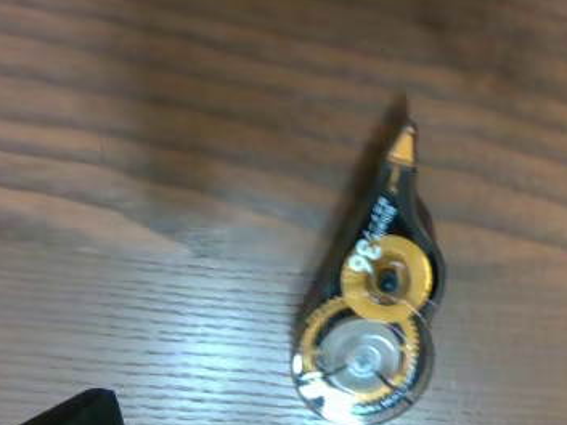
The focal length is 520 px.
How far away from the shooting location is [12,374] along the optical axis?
18.1cm

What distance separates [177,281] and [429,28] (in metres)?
0.114

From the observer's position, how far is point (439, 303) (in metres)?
0.161

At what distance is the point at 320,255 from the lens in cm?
17.3

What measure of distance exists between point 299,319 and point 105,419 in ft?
0.291

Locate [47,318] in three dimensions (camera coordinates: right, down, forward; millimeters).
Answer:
(-75, 34, 177)

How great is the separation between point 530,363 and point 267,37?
0.480ft

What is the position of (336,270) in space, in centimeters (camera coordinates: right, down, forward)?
(1.7, 1.8, 16.5)

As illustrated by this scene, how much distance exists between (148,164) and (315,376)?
0.279ft

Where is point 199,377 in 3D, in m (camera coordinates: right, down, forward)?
(-0.028, 0.056, 0.181)

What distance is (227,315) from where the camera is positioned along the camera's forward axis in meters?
0.177

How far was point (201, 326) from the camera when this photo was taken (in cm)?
17.8

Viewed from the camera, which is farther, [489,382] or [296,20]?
[489,382]

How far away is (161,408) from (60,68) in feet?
0.371

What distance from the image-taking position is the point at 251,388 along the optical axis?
182 mm

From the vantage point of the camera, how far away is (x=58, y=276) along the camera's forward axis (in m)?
0.175

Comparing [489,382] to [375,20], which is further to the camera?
[489,382]

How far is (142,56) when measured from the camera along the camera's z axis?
163 millimetres

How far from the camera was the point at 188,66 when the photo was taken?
16.4 cm

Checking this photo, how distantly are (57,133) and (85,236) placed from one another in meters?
0.032
